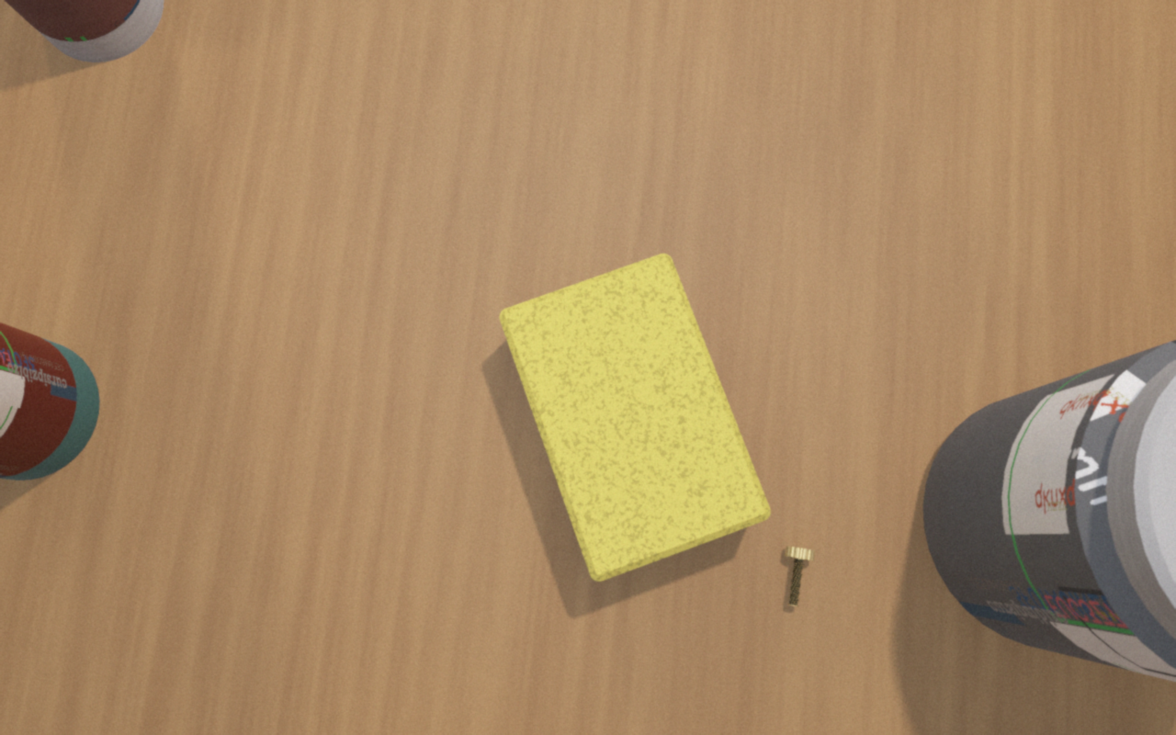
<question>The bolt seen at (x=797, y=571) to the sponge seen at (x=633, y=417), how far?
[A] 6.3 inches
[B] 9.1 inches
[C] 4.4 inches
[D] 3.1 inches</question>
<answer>[D]</answer>
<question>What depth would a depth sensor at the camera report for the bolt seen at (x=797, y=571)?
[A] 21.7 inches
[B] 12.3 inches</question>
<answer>[B]</answer>
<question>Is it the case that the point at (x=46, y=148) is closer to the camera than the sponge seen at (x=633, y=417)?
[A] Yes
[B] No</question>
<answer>[B]</answer>
